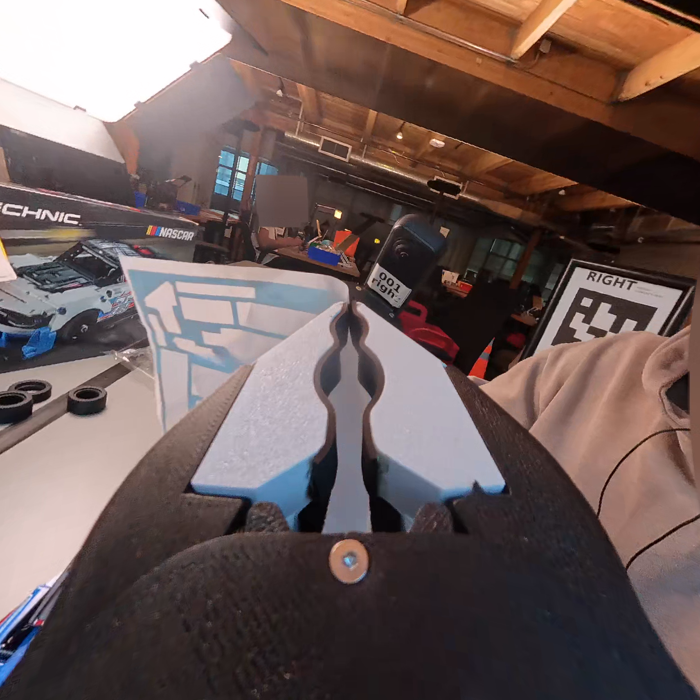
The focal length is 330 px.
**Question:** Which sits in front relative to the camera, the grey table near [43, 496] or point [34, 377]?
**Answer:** The grey table near [43, 496]

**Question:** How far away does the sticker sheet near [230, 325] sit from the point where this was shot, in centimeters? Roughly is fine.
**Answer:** Around 16 centimeters

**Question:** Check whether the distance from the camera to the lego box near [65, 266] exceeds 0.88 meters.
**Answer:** No

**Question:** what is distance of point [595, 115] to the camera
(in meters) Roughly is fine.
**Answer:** Around 3.41 meters

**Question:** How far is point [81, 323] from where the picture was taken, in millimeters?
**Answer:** Around 543 millimeters

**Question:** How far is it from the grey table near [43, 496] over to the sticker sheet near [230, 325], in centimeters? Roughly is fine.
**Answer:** Around 34 centimeters

